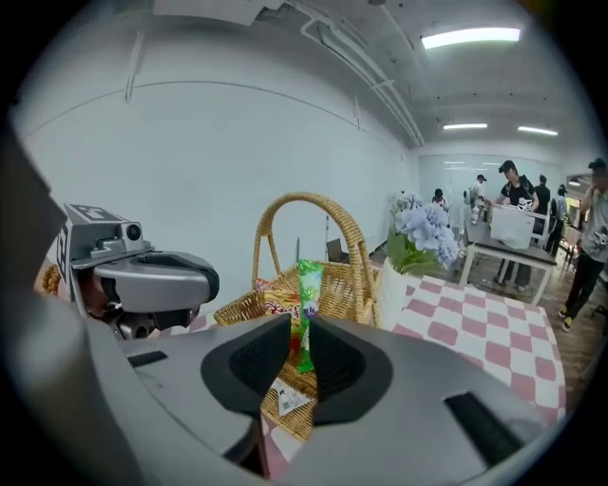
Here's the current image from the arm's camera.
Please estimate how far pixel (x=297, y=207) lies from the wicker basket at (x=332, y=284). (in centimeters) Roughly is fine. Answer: ~108 cm
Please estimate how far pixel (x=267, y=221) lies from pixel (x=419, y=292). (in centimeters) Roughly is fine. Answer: ~54 cm
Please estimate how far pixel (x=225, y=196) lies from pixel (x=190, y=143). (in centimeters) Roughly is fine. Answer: ~44 cm
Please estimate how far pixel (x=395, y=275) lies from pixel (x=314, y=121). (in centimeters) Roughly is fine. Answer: ~160 cm
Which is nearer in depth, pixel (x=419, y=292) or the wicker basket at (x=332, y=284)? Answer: the wicker basket at (x=332, y=284)
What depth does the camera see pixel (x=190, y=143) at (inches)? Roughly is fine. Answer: ~26 in
